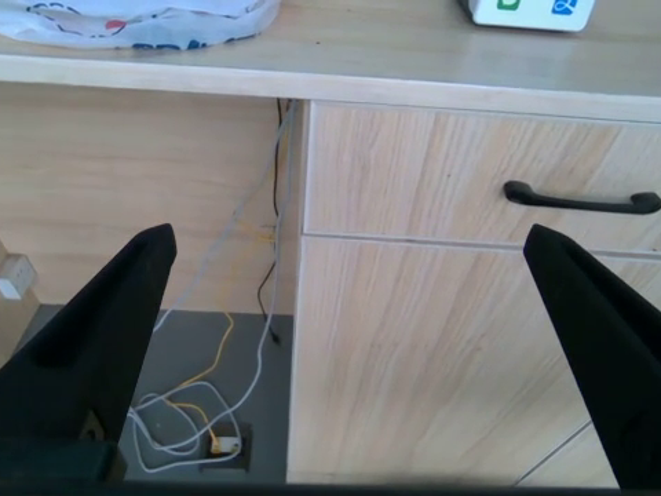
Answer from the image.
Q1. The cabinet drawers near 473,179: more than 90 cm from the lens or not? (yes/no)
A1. No

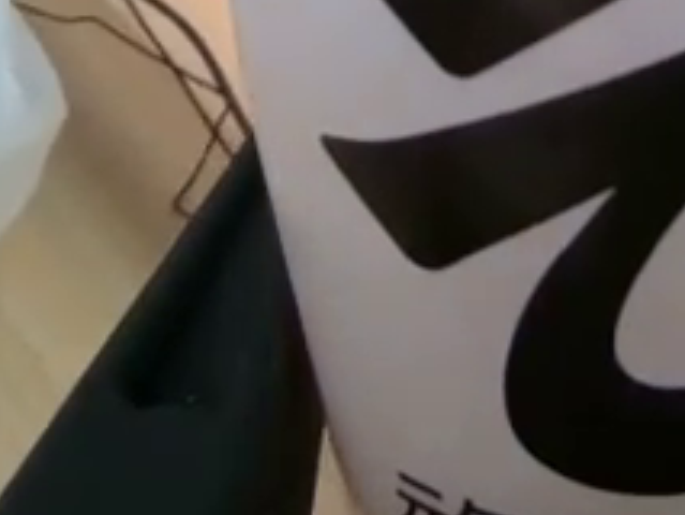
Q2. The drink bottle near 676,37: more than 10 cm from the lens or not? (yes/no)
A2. No

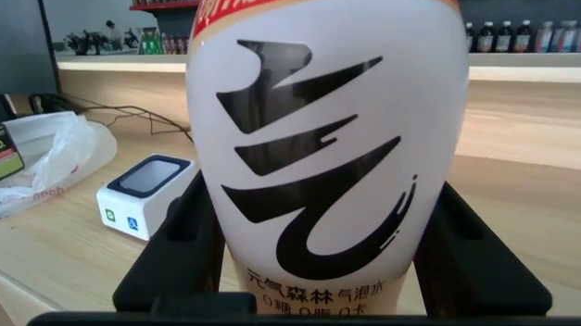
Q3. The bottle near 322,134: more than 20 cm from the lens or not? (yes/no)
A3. No

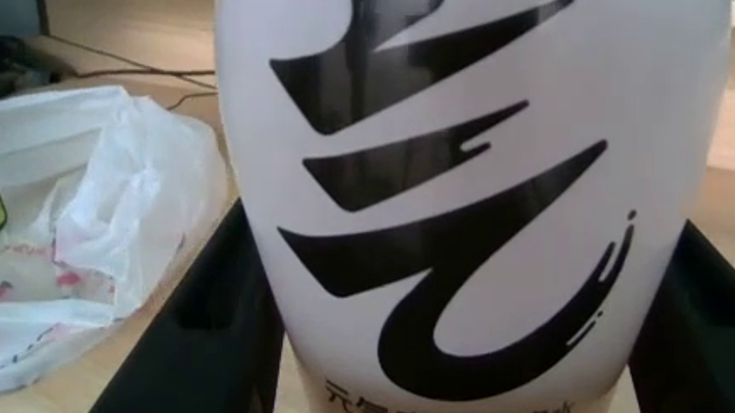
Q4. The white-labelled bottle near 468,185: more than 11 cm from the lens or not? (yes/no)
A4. No

